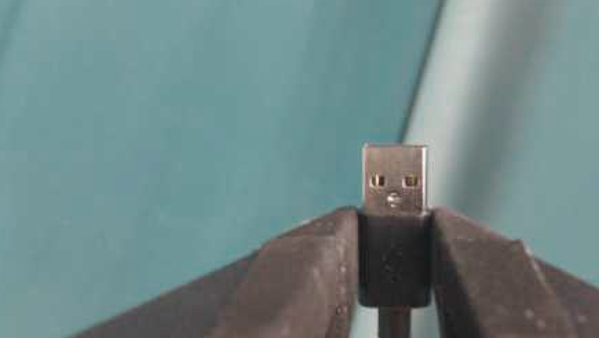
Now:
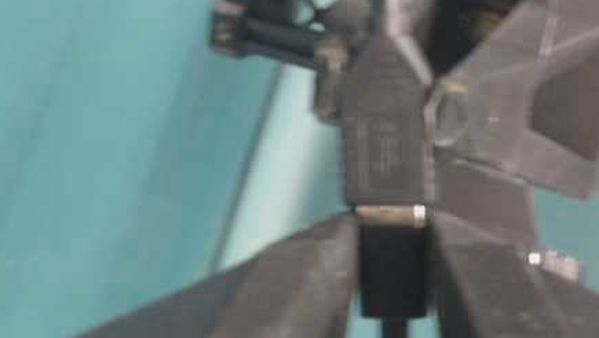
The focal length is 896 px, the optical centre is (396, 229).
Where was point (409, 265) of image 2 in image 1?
moved
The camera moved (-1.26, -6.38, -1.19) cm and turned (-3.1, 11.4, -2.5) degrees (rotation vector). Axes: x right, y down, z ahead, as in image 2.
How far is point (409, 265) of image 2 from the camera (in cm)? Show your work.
Same point in image 1: it moved, so can't triangulate
Depth by eye: about 15.7 cm
